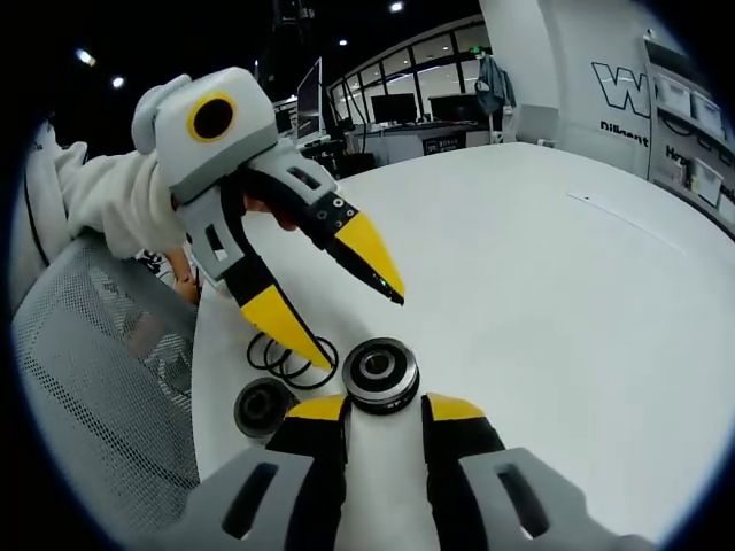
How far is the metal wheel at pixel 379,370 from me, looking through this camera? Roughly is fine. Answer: Around 12 centimetres
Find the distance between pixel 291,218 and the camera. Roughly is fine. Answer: Around 14 centimetres
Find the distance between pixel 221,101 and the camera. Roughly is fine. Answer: Around 8 centimetres
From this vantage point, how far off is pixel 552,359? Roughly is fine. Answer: Around 12 centimetres
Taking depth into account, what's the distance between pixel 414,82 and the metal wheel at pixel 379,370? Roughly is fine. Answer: Around 444 centimetres
